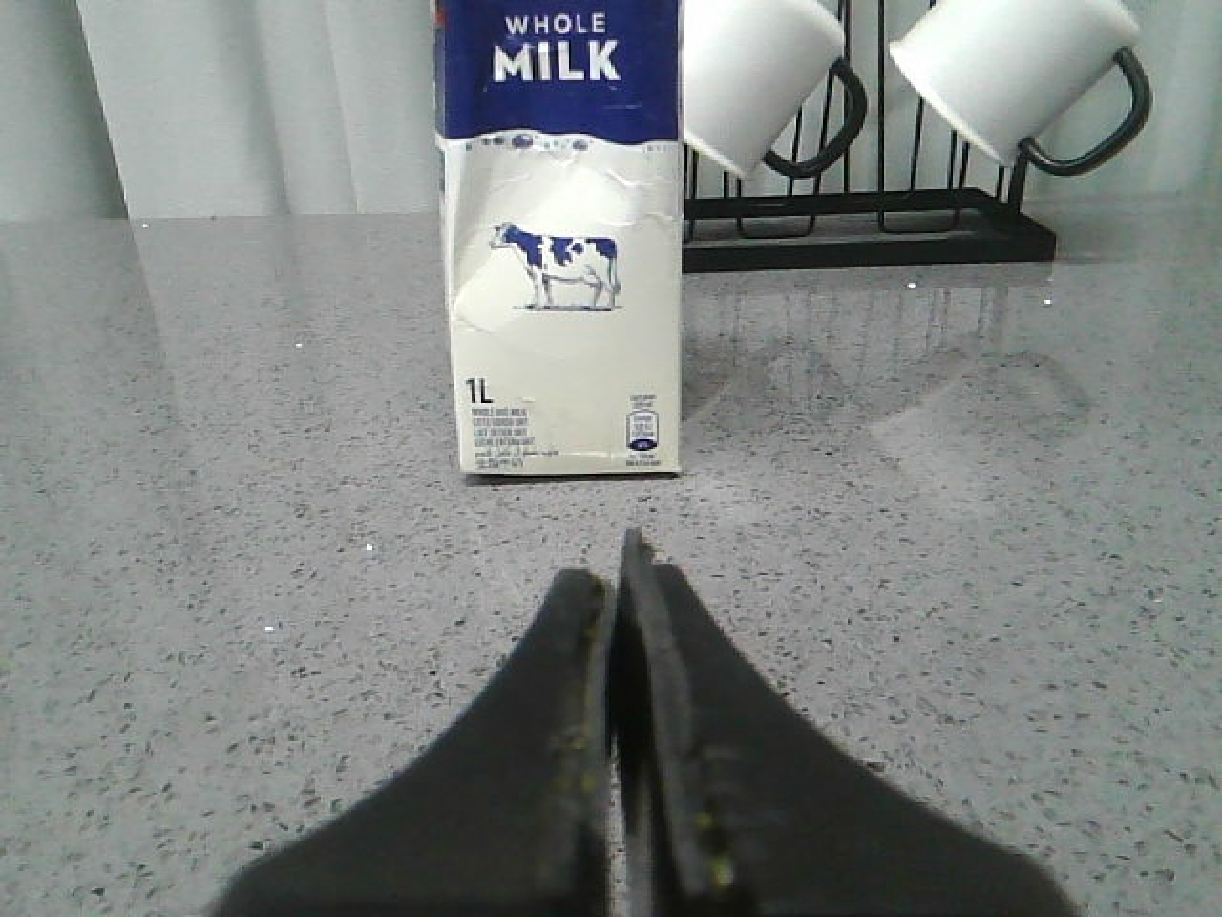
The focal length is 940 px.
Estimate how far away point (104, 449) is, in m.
0.36
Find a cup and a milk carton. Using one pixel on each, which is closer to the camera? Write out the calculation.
Cup: at (999, 67), depth ~ 46.4 cm
Milk carton: at (558, 90), depth ~ 26.8 cm
Compare the depths: 26.8 < 46.4
Closer to the camera: milk carton
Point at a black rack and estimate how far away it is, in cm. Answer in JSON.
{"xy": [850, 239], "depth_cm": 57.2}
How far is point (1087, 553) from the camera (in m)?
0.27
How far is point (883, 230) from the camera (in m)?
0.57
